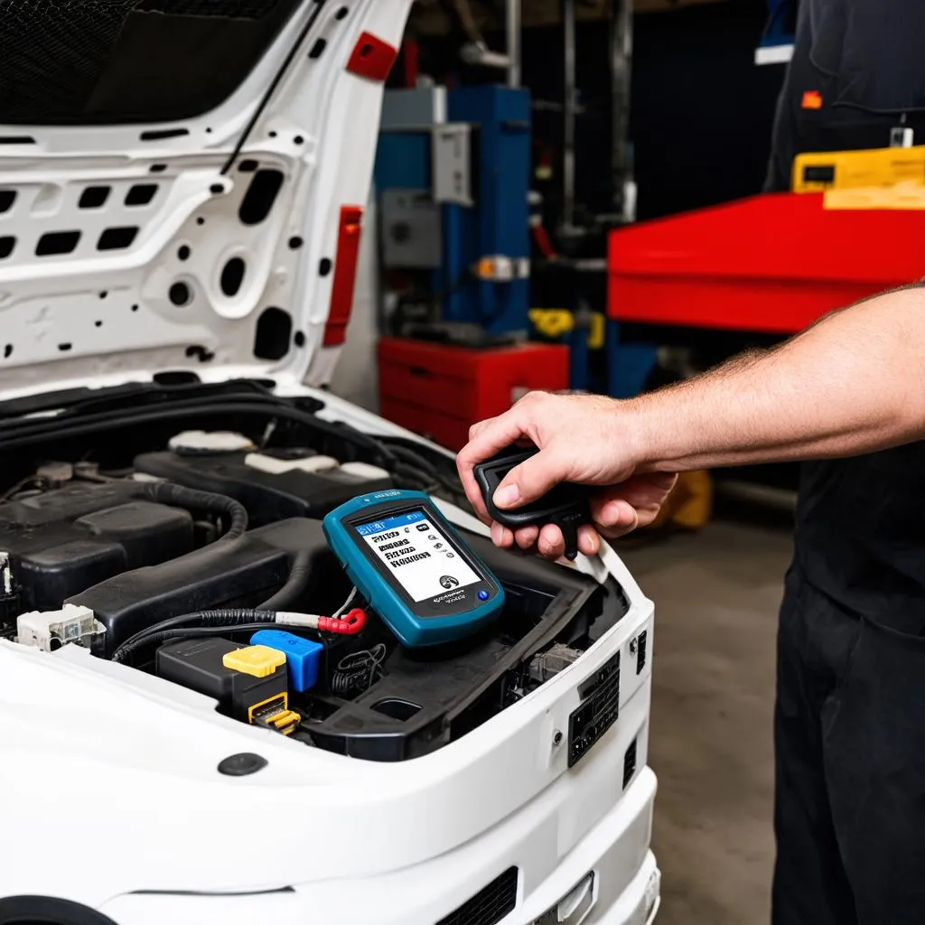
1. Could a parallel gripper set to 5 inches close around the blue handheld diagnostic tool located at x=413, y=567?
yes
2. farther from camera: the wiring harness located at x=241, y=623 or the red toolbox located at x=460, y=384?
red toolbox
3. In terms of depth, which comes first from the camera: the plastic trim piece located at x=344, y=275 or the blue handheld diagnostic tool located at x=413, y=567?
blue handheld diagnostic tool
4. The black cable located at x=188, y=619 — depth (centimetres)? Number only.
143.5
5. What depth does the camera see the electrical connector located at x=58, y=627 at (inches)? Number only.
54.7
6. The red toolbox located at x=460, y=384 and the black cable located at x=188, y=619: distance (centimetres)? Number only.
199.7
